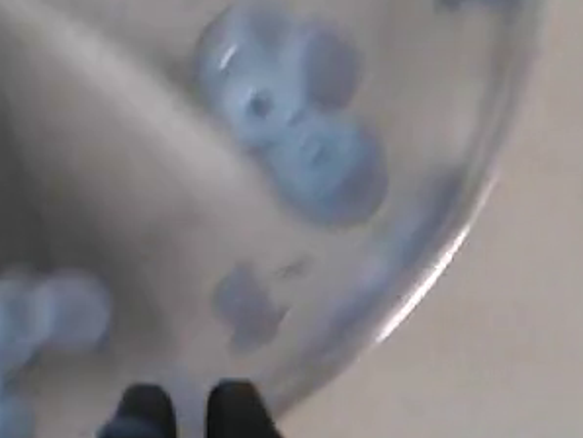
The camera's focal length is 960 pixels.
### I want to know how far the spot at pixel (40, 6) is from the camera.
6.3 in.

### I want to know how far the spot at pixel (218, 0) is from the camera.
6.6 in.

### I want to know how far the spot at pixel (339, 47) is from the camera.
6.9 in.

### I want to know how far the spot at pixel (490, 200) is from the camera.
7.5 in.

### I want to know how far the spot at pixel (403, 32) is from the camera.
7.0 in.

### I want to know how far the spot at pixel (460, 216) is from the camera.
7.5 in.

